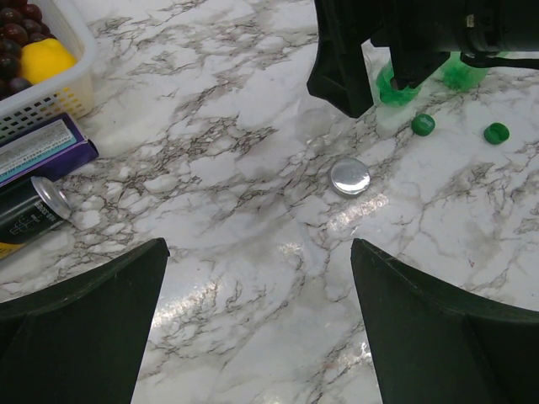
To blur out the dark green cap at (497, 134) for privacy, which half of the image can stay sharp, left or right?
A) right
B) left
B) left
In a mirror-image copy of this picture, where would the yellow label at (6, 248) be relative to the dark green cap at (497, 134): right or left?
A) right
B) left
A) right
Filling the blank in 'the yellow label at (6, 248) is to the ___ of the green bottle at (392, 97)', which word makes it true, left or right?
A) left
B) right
A) left
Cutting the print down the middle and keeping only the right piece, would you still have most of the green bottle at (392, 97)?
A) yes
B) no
A) yes
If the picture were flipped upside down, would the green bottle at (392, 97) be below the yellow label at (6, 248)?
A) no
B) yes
B) yes
